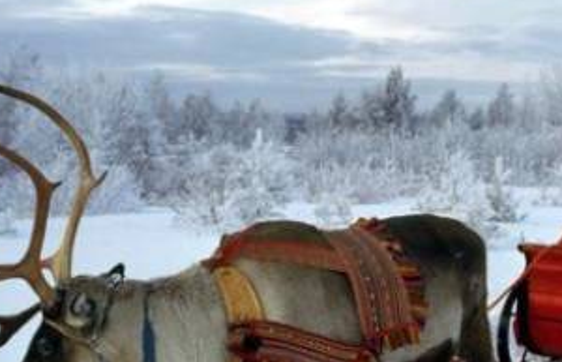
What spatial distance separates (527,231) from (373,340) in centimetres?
1150

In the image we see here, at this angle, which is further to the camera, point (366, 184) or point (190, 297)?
point (366, 184)

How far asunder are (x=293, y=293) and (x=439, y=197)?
1199 centimetres

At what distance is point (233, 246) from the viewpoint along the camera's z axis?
11.1 feet

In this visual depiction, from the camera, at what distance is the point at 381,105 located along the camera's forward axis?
221ft

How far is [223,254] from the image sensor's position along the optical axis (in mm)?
3358

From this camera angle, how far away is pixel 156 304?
317 cm

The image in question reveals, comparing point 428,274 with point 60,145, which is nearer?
point 428,274

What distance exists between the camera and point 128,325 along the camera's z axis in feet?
10.3

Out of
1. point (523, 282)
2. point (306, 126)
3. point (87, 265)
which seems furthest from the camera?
point (306, 126)

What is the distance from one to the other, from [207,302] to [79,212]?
1.87ft

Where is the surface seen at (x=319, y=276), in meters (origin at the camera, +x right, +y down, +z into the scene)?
(0.16, 0.39, 3.39)

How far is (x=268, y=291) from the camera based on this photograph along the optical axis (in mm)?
3265

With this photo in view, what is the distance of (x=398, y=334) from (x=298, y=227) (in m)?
0.62

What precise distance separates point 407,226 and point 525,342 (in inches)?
70.2

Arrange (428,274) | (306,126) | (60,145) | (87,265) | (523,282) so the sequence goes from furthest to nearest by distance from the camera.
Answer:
(306,126) > (60,145) > (87,265) > (523,282) > (428,274)

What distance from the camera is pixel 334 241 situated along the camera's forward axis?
11.6ft

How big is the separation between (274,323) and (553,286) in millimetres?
2597

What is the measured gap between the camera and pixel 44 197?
125 inches

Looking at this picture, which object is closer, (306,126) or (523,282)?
(523,282)

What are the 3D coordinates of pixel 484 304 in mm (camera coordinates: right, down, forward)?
(1050, 641, 4193)

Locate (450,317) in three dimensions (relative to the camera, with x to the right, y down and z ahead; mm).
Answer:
(828, 670, 3980)

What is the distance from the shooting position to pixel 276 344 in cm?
309
